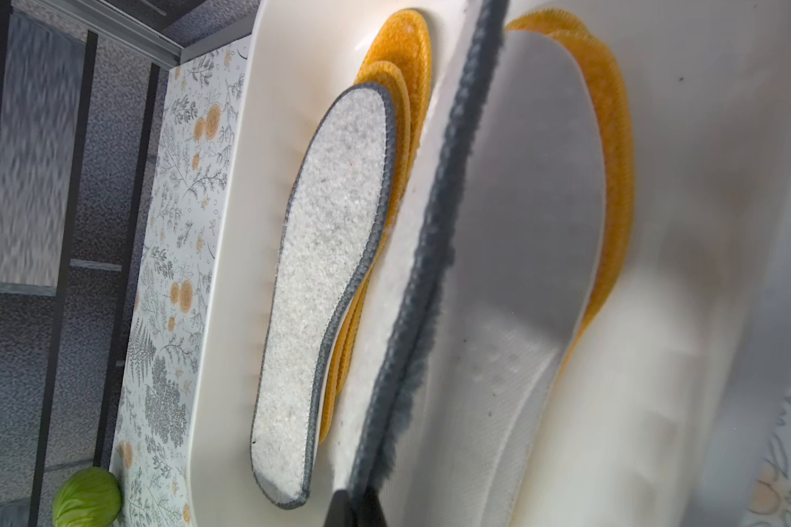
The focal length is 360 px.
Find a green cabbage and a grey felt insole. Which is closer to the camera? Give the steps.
Green cabbage: pixel (86, 506), depth ≈ 53.4 cm
Grey felt insole: pixel (337, 206), depth ≈ 21.3 cm
Comparison: 21.3 < 53.4
Closer to the camera: grey felt insole
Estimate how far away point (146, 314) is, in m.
0.56
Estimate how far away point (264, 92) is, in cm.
23.3
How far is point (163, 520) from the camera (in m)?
0.46
